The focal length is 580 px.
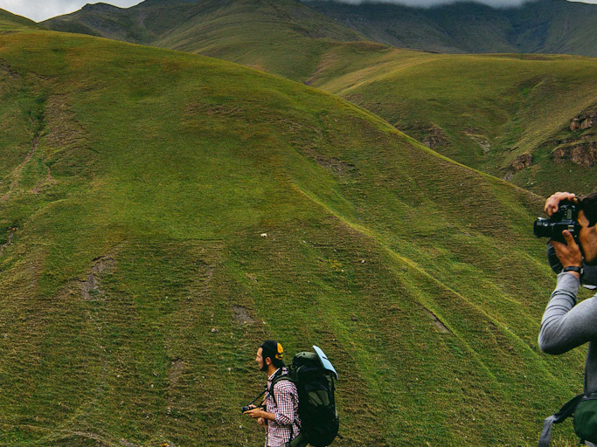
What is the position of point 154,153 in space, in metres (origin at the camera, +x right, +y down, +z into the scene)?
(-20.17, -9.20, 77.19)

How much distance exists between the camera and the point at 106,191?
68.4m

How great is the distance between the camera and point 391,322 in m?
55.4

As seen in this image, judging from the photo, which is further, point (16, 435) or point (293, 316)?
point (293, 316)

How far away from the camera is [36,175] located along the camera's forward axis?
71.0 metres

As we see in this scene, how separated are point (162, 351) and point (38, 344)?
11.2 meters

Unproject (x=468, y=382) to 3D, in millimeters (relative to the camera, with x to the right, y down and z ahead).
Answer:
(11882, 12860, 51083)

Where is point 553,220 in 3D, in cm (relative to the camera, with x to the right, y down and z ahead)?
(231, 3, 691)

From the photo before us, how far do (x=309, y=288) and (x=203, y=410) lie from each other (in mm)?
17291

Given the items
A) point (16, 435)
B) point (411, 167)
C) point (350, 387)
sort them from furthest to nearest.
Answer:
point (411, 167), point (350, 387), point (16, 435)

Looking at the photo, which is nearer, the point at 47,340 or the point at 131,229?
the point at 47,340

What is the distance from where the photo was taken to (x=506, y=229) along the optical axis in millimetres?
77259

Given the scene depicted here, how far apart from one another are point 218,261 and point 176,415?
1843cm

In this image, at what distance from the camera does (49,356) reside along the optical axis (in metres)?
46.5

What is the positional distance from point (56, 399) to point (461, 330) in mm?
35426

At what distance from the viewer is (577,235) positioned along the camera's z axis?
685 cm

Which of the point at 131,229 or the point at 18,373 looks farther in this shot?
the point at 131,229

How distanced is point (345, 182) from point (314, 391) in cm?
7032

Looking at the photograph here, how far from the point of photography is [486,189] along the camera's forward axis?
84.4 metres

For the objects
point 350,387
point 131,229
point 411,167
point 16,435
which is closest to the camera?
point 16,435

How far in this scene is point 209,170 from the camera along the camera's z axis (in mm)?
74501

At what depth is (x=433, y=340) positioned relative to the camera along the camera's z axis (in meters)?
54.3

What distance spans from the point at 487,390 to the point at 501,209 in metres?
34.4
